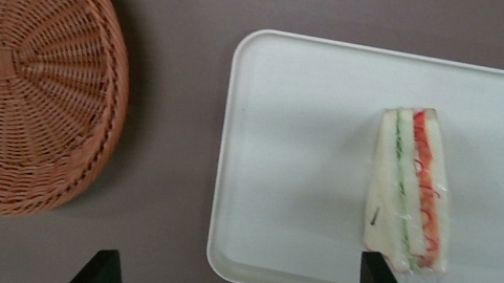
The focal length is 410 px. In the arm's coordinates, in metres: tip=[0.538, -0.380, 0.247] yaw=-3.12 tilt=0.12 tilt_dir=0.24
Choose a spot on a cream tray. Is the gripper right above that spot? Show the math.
Cream tray: pixel (293, 152)
Spot straight below the gripper: (290, 132)
Error right in the image ≈ 0.004 m
Error up in the image ≈ -0.020 m
Image right, in the arm's axes = (cos(yaw), sin(yaw)) = (cos(-3.12), sin(-3.12)) = (-1.000, -0.022)
Image up, in the arm's axes = (-sin(yaw), cos(yaw)) = (0.022, -1.000)
Move = error right · image right + error up · image up = 0.004 · (-1.000, -0.022) + (-0.020) · (0.022, -1.000) = (-0.004, 0.020) m
Goal = tip + move = (0.538, -0.380) + (-0.004, 0.020) = (0.534, -0.360) m
Length of the move = √((-0.004)² + 0.020²) = 0.02040 m
Lined up (within 0.02 m)? 0.02040 ≥ 0.02, so no
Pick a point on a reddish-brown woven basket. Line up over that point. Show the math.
Reddish-brown woven basket: pixel (8, 78)
Spot straight below the gripper: (290, 132)
Error right in the image ≈ -0.281 m
Error up in the image ≈ 0.055 m
Image right, in the arm's axes = (cos(yaw), sin(yaw)) = (cos(-3.12), sin(-3.12)) = (-1.000, -0.022)
Image up, in the arm's axes = (-sin(yaw), cos(yaw)) = (0.022, -1.000)
Move = error right · image right + error up · image up = -0.281 · (-1.000, -0.022) + 0.055 · (0.022, -1.000) = (0.282, -0.049) m
Goal = tip + move = (0.538, -0.380) + (0.282, -0.049) = (0.820, -0.429) m
Length of the move = √(0.282² + (-0.049)²) = 0.286 m
Already lined up (within 0.02 m)? 0.286 ≥ 0.02, so no
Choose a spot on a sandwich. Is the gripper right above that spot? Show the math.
Sandwich: pixel (410, 188)
Spot straight below the gripper: (290, 132)
Error right in the image ≈ 0.103 m
Error up in the image ≈ -0.033 m
Image right, in the arm's axes = (cos(yaw), sin(yaw)) = (cos(-3.12), sin(-3.12)) = (-1.000, -0.022)
Image up, in the arm's axes = (-sin(yaw), cos(yaw)) = (0.022, -1.000)
Move = error right · image right + error up · image up = 0.103 · (-1.000, -0.022) + (-0.033) · (0.022, -1.000) = (-0.104, 0.031) m
Goal = tip + move = (0.538, -0.380) + (-0.104, 0.031) = (0.434, -0.349) m
Length of the move = √((-0.104)² + 0.031²) = 0.109 m
Lined up (within 0.02 m)? 0.109 ≥ 0.02, so no
